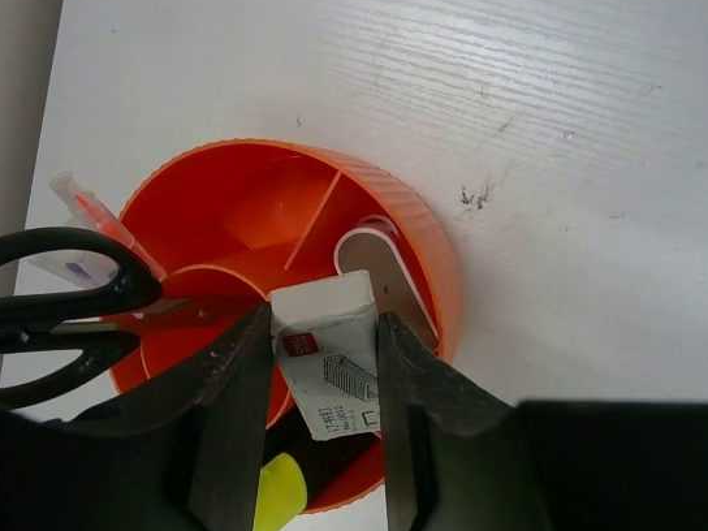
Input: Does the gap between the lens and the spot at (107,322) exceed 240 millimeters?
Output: No.
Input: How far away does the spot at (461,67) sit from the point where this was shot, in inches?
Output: Depth: 9.6 inches.
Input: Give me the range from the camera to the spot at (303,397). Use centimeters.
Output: Roughly 14.8 centimeters from the viewpoint.
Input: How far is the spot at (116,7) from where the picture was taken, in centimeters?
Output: The depth is 30.2 centimeters.
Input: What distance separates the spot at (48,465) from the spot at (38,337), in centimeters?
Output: Around 11.8 centimeters, point to point.
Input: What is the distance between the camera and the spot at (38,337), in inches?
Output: Looks like 5.6 inches.
